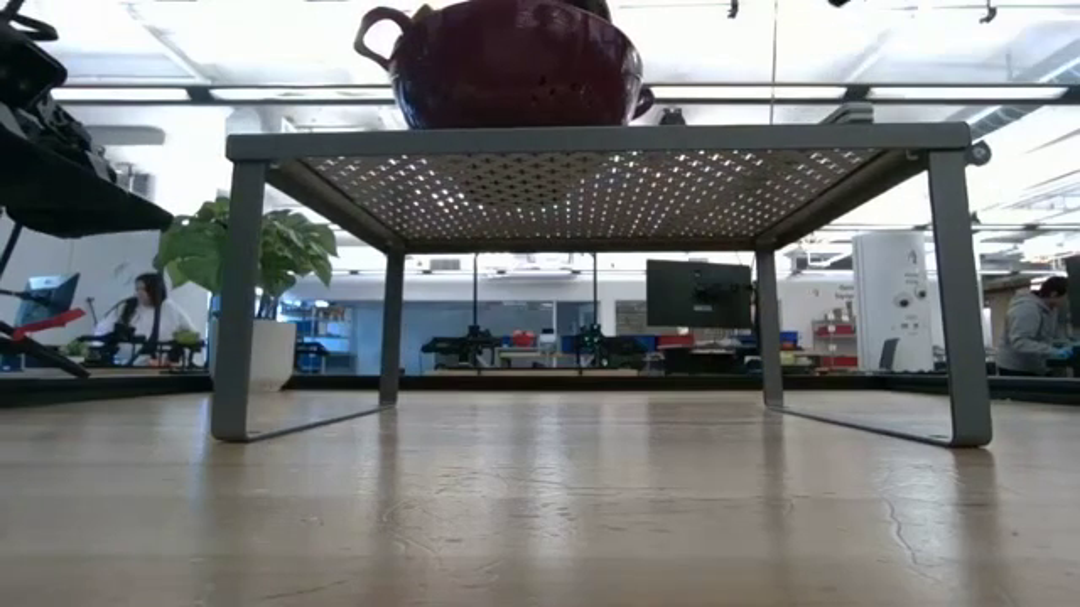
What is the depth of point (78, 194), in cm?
30.4
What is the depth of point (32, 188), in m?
0.295
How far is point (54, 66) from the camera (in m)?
0.347
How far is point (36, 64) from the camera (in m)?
0.338
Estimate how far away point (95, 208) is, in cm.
30.7
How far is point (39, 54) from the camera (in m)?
0.334
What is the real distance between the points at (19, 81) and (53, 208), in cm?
10.5
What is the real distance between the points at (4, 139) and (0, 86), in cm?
7.3
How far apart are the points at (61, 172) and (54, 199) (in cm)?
1.5
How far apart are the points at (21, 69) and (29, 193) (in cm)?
9.8
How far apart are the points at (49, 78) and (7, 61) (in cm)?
3.2
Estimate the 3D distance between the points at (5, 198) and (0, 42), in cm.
9.6
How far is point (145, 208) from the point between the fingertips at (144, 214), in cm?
3.3
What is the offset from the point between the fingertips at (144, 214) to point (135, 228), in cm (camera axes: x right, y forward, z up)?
-2.4, 2.5, -0.5
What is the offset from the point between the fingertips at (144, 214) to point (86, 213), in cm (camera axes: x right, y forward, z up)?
-0.8, -3.4, -0.4
